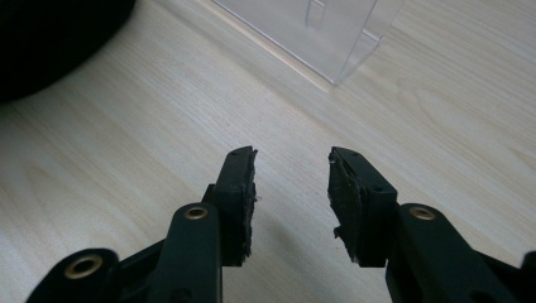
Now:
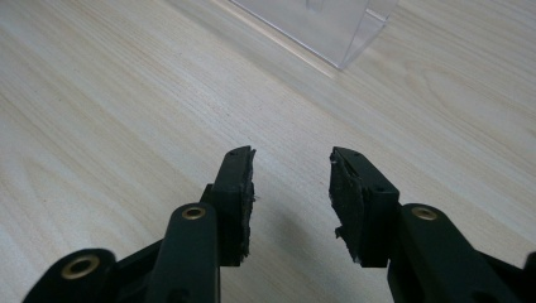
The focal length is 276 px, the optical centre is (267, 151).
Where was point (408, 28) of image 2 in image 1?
[401, 47]
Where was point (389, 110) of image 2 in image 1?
[382, 125]
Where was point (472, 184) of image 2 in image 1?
[458, 198]
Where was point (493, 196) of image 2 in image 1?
[477, 209]
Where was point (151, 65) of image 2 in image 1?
[153, 73]
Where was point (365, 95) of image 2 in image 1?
[360, 110]
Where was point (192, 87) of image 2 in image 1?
[194, 97]
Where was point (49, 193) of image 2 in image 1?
[49, 197]
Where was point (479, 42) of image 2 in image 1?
[466, 63]
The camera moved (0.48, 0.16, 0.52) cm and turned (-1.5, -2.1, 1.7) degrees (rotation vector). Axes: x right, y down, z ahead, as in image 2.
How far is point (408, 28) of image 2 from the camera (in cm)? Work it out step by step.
In image 1: (401, 47)
Lens distortion: small
Without the rotation = (401, 47) rotated by (1.5, 2.1, -1.7) degrees = (412, 32)
Disparity in x = 412 − 408 = 4 px, too small to triangulate
Depth ≈ 20.5 cm
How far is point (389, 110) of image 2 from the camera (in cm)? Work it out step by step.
In image 1: (382, 125)
Lens distortion: small
Without the rotation = (382, 125) rotated by (1.5, 2.1, -1.7) degrees = (393, 114)
Disparity in x = 393 − 389 = 4 px, too small to triangulate
Depth ≈ 17.0 cm
